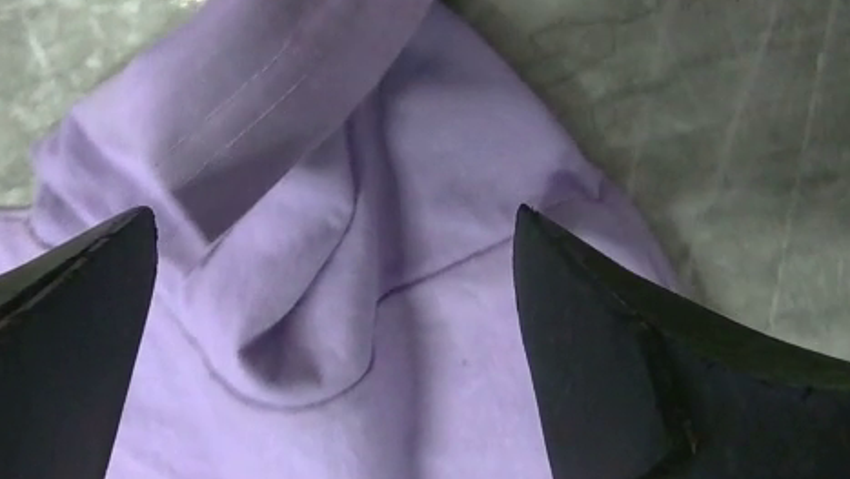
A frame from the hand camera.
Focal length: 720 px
Q1. In the direction the gripper is pointing, how far off is the lavender cloth at (x=332, y=150)? Reply in plain English.
A1. For the fingertips to be even with the lavender cloth at (x=332, y=150), the arm must advance 23 millimeters.

